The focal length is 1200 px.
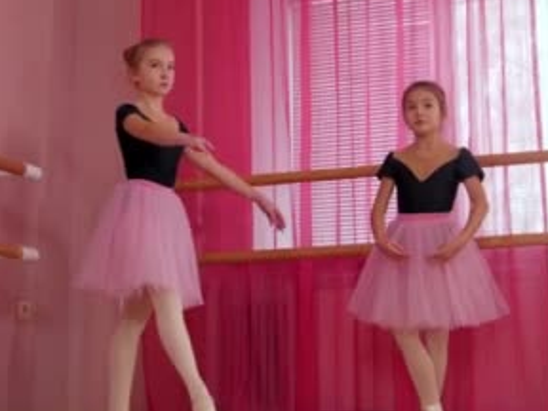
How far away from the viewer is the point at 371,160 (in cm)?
401

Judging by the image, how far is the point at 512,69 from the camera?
12.8 feet

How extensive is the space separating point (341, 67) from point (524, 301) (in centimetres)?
99

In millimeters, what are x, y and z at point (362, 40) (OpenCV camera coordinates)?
(300, -560, 4096)

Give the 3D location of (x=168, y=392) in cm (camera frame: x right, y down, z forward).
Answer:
(-37, 65, 418)

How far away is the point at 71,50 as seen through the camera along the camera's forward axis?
15.7ft

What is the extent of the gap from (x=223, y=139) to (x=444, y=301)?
112cm

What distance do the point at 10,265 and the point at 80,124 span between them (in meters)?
0.72

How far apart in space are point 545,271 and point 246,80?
1234 millimetres

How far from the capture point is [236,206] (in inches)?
166

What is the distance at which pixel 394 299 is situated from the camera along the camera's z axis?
3554 mm

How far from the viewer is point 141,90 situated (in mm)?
3532

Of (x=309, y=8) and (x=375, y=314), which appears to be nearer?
(x=375, y=314)

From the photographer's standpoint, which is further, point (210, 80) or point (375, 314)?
point (210, 80)

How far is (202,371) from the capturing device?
411 centimetres

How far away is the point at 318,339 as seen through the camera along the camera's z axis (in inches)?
159

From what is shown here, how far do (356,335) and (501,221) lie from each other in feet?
1.98

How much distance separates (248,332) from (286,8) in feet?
3.75

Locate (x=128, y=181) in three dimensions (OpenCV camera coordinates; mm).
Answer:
(-422, -69, 3463)

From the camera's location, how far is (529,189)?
12.5ft
